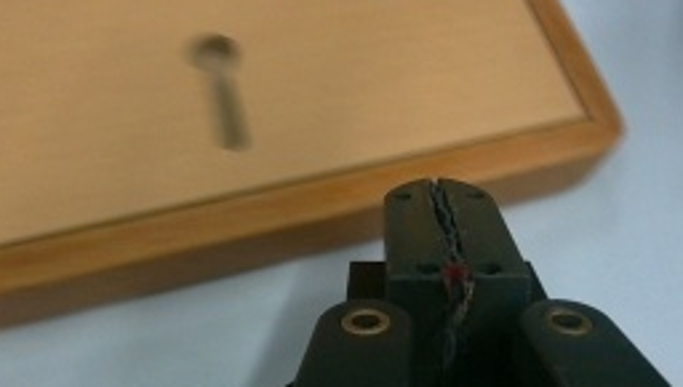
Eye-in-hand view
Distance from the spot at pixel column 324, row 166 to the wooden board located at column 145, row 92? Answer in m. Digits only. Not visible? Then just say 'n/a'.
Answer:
0.043
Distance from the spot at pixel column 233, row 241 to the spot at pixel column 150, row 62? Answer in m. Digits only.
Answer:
0.047
